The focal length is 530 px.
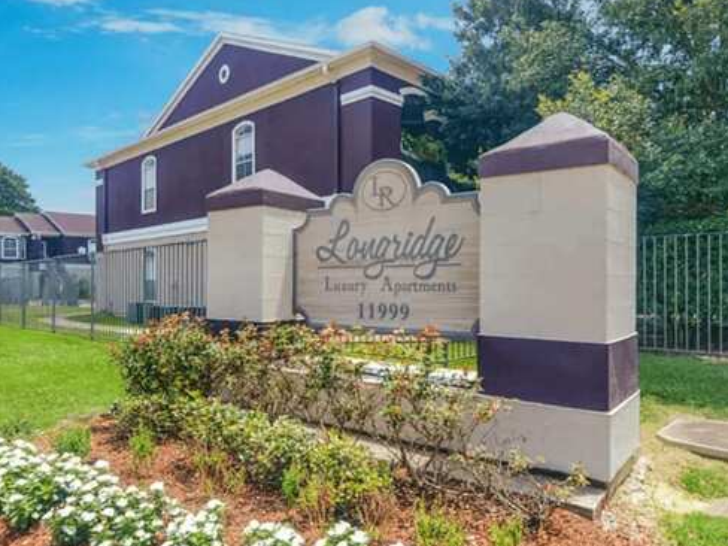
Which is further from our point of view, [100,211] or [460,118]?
[100,211]

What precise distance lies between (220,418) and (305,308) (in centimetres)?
174

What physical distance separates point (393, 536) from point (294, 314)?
3.17 m

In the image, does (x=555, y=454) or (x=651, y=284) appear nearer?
(x=555, y=454)

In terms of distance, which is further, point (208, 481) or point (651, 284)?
point (651, 284)

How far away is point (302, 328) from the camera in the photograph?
470cm

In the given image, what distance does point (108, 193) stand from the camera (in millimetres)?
21434

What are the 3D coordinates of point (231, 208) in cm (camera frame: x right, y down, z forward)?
(-146, -72, 599)

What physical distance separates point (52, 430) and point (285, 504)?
120 inches

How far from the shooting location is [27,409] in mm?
5944

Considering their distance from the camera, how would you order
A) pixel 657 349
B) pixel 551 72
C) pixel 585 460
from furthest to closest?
1. pixel 551 72
2. pixel 657 349
3. pixel 585 460

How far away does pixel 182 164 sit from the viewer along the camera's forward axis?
17703mm

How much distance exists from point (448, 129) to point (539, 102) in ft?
7.32

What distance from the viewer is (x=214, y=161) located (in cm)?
1655

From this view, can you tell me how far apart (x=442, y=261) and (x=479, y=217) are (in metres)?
0.52

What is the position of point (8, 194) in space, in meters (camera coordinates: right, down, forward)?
(-39.89, -8.82, 61.79)

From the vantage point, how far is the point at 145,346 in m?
5.02

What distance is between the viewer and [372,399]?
13.3 feet

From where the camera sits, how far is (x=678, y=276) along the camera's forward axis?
8.89 m

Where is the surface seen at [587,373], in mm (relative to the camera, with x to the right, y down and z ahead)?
(1458, 657, 3431)

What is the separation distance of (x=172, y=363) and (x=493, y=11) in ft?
50.6

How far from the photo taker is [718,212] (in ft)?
32.6

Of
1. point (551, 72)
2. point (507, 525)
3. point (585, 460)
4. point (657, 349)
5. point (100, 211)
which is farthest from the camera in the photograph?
point (100, 211)
